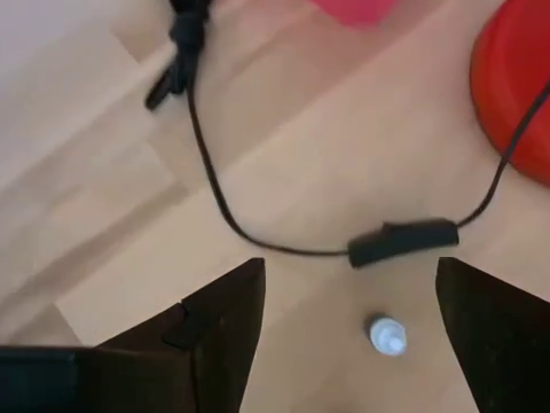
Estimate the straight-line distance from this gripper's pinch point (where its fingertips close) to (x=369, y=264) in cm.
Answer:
11.7

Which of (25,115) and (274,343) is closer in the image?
(274,343)

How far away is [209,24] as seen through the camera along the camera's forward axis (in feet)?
0.813

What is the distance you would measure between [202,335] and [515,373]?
53 millimetres

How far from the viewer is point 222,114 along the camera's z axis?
23.9cm

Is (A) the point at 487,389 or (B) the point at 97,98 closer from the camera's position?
(A) the point at 487,389

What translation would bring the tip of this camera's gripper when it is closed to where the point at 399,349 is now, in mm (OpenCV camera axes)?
(50, 60, 93)

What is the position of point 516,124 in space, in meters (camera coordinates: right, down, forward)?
(0.142, -0.048, 0.206)

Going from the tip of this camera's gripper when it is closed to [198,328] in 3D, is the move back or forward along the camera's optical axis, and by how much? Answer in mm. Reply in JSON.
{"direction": "back", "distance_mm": 43}

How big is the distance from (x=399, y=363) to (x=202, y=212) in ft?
0.483

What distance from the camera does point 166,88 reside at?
0.790ft

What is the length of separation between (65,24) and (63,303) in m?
0.179

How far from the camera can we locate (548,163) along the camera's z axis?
8.02 inches

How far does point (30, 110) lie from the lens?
248mm

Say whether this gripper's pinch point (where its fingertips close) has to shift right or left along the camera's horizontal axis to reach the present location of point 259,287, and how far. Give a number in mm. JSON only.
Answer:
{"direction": "left", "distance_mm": 23}

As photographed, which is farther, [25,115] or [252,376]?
[25,115]

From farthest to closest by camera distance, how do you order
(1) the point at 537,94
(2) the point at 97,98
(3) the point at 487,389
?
(2) the point at 97,98 > (1) the point at 537,94 > (3) the point at 487,389

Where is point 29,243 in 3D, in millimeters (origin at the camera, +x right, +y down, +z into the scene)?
(-145, 22, 230)

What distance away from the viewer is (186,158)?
9.29 inches

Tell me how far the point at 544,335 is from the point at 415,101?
200 mm

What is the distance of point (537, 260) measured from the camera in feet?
0.698

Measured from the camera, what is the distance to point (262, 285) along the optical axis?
0.104 m

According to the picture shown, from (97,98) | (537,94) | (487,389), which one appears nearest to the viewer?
(487,389)

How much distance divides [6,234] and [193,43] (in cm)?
16.1

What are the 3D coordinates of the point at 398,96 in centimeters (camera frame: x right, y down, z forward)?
(7.9, -7.0, 23.3)

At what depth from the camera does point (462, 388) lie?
0.074 metres

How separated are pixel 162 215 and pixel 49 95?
0.358 ft
